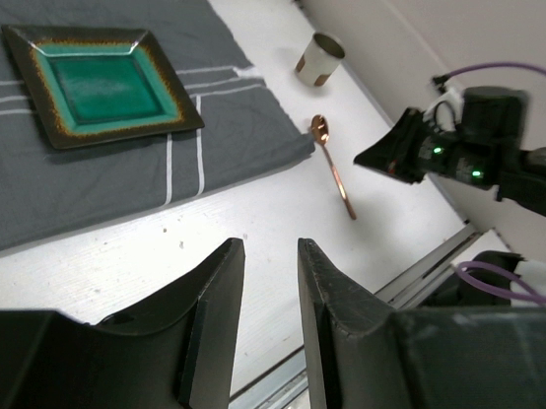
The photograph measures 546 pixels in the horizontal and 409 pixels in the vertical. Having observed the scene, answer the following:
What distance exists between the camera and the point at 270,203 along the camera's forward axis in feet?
1.91

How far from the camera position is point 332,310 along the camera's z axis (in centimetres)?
7.6

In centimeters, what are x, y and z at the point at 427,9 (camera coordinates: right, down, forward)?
(31.5, -39.8, 76.9)

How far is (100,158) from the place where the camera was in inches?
19.26

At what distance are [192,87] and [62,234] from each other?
313 mm

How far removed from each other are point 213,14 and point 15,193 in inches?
20.30

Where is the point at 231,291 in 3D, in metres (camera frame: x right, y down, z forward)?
(-0.013, 0.026, 0.116)

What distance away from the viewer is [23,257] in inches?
15.70

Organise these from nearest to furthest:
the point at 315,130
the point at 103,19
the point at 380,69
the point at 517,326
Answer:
the point at 517,326 < the point at 103,19 < the point at 315,130 < the point at 380,69

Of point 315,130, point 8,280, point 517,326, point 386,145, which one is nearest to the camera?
point 517,326

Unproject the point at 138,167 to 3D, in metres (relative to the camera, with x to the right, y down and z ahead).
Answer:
(-0.175, -0.049, 0.506)

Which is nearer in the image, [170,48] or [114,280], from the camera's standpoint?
[114,280]

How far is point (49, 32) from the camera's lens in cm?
53.9

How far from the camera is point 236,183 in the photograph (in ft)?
1.88

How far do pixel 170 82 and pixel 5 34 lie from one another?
213mm

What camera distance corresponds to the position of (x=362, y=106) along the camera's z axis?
0.83 metres

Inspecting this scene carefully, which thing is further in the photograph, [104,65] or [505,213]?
[505,213]

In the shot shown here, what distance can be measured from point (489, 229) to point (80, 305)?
771 mm

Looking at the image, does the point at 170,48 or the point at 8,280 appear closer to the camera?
the point at 8,280

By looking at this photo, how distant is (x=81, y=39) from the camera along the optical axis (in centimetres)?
55.9

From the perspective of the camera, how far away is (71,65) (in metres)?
0.54

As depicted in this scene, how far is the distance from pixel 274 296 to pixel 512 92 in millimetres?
374

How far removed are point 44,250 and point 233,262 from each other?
0.37 meters
